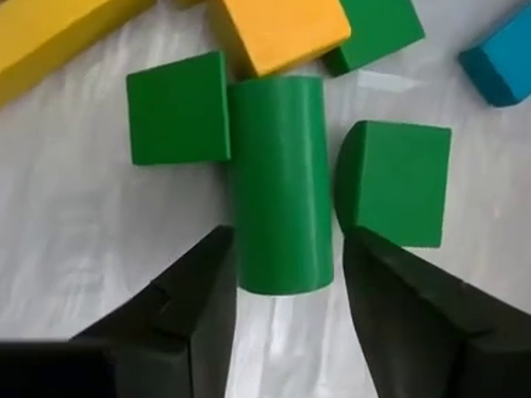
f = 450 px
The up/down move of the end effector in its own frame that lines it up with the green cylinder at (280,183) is 8 mm up.
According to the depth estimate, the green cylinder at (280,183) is 125 mm from the camera.
